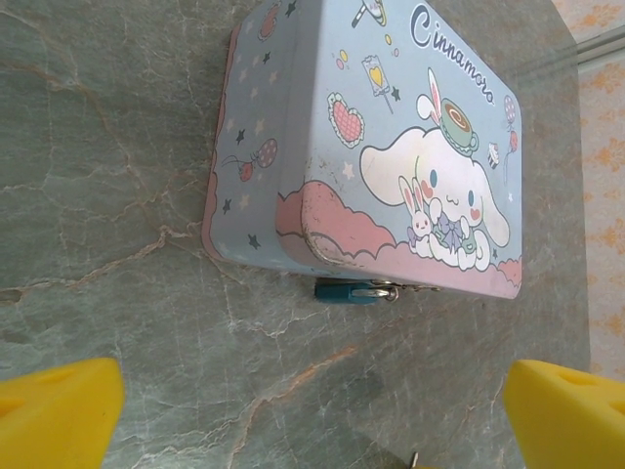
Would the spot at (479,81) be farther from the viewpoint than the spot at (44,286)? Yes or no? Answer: yes
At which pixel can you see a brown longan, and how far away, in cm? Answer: not in view
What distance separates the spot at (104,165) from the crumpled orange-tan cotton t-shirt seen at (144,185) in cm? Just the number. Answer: crumpled orange-tan cotton t-shirt not found
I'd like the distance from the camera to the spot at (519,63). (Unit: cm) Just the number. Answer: 46.5
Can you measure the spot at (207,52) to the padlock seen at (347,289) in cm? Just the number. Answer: 13.6
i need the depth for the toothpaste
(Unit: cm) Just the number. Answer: not found
